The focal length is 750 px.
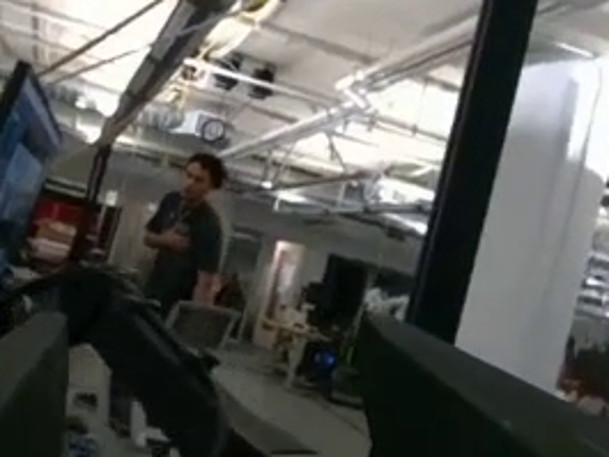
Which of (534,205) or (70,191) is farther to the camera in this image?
(70,191)

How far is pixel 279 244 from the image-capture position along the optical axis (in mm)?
5484

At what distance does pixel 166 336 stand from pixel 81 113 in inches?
188.35

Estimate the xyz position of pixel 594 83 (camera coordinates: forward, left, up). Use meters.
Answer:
(4.130, -1.429, 0.739)

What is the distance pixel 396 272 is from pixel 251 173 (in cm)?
125.8

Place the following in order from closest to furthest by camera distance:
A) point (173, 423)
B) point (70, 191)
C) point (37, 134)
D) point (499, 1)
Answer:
1. point (173, 423)
2. point (499, 1)
3. point (37, 134)
4. point (70, 191)

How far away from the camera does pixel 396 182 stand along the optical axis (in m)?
5.632

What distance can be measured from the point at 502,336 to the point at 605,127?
3.920 feet

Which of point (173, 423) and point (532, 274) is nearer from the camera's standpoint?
point (173, 423)

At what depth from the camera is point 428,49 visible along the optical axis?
4.534 meters

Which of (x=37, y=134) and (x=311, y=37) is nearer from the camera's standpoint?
(x=37, y=134)

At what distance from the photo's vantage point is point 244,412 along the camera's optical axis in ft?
1.472

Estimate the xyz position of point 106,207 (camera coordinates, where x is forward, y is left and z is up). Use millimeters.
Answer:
(5114, 1397, 146)

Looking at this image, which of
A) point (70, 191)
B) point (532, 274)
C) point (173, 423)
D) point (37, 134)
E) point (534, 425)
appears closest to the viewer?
point (534, 425)

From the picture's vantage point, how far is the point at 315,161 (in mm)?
5518

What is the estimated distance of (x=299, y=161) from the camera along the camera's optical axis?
18.062ft

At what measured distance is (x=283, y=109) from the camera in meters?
5.466

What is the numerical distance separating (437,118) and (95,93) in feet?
7.772

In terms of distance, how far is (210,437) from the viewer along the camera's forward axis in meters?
0.428

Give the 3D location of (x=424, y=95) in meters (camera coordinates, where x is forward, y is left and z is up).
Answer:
(5.373, -0.784, 0.919)

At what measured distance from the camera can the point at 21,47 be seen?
16.062ft

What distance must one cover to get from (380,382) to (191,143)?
211.55 inches

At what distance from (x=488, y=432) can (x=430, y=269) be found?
568 millimetres
